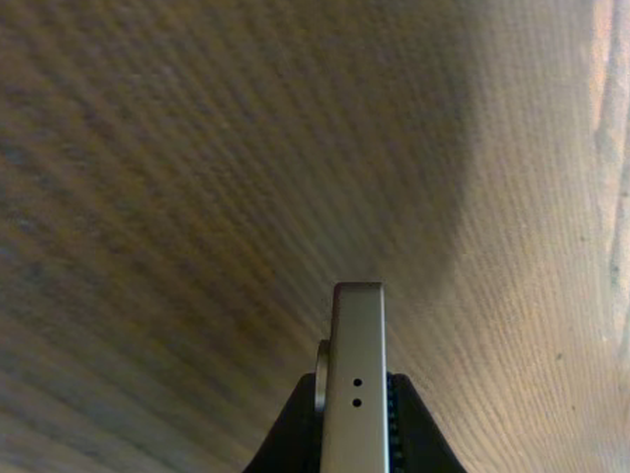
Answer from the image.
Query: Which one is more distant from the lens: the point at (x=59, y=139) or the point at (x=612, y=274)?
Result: point at (x=612, y=274)
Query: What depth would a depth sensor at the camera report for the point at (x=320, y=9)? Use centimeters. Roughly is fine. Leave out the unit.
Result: 9
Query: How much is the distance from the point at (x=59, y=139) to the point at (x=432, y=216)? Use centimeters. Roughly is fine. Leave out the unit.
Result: 9
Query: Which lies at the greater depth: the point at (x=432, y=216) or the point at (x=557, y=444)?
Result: point at (x=557, y=444)
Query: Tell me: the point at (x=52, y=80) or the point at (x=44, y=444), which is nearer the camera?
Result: point at (x=52, y=80)
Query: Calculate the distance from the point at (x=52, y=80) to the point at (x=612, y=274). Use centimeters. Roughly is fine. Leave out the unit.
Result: 22
